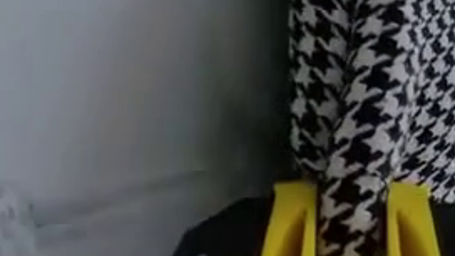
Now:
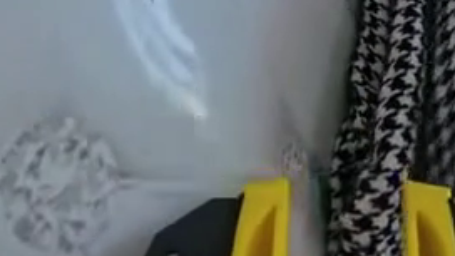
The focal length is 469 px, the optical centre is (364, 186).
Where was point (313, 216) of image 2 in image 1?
out of view
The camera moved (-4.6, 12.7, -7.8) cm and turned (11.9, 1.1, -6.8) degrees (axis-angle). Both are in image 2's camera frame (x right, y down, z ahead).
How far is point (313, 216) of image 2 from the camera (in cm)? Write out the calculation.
In image 1: out of view, so can't triangulate
Depth ≈ 20.9 cm
